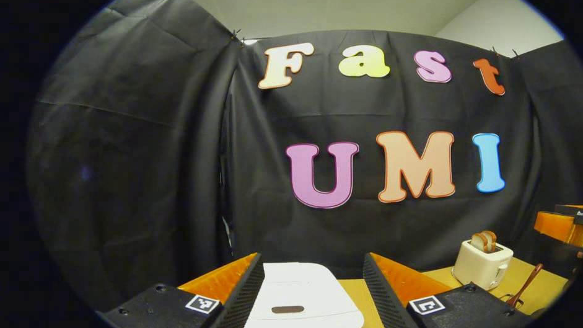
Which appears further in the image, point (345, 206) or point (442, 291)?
point (345, 206)

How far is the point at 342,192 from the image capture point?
71.0cm

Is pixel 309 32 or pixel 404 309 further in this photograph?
pixel 309 32

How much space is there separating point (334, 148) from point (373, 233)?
1.312 feet

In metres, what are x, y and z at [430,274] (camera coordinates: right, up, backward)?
(0.541, -0.506, -0.526)

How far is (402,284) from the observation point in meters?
0.080

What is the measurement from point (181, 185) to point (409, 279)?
69.6cm

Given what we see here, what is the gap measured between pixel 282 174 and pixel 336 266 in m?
0.482

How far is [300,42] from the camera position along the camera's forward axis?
0.875 metres

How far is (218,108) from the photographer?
79.0 cm

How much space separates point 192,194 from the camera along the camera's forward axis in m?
0.648

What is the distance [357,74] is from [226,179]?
756mm

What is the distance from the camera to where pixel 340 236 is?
0.693m

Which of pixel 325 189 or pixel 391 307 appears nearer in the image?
pixel 391 307

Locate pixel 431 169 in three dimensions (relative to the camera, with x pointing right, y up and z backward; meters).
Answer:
(0.523, -0.021, -0.610)

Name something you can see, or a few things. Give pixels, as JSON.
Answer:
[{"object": "white toaster", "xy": [481, 262]}]

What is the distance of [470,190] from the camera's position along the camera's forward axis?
558 mm

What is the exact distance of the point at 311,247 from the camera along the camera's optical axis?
2.351ft
